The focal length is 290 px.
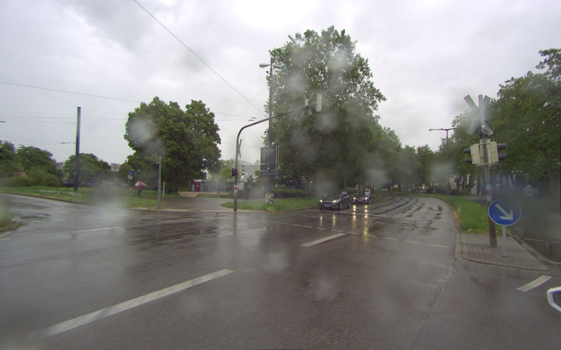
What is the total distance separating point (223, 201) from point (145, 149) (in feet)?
60.2

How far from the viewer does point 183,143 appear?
35972 millimetres

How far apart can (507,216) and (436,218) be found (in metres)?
1.41

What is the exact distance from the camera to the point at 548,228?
610 cm

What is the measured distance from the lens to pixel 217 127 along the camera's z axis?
41454 millimetres

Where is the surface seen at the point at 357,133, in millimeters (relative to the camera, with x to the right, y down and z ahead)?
(8454, -4791, 32640)

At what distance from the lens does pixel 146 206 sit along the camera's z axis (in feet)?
62.4

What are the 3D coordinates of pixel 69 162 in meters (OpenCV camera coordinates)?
(-51.30, -3.30, 69.22)

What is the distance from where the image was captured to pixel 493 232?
10365 mm

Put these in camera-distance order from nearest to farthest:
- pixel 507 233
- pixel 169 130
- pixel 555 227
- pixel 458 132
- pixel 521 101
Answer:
1. pixel 555 227
2. pixel 507 233
3. pixel 521 101
4. pixel 169 130
5. pixel 458 132

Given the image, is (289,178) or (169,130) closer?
(169,130)

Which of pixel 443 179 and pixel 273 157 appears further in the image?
pixel 273 157

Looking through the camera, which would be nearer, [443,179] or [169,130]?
[443,179]

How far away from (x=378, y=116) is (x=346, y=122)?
6.33 meters

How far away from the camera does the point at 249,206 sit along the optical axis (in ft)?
71.7

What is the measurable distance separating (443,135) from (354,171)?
2050 cm

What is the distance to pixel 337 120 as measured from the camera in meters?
30.0

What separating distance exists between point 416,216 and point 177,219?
32.3 feet

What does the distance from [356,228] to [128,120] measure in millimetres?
34939

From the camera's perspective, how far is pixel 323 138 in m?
34.0

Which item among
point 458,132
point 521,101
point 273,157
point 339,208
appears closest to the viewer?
point 339,208

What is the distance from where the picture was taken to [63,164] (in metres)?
65.0

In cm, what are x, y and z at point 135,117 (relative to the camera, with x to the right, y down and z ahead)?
(-1750, -679, 3415)
